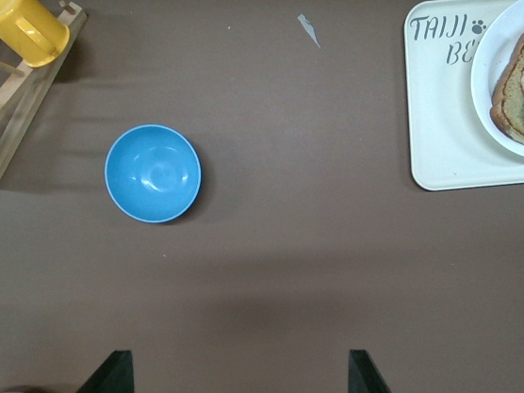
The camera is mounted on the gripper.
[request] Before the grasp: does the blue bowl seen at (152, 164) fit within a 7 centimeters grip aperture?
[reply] no
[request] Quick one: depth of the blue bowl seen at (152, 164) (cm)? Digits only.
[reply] 53.7
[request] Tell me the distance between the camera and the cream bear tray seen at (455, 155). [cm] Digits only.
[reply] 53.4
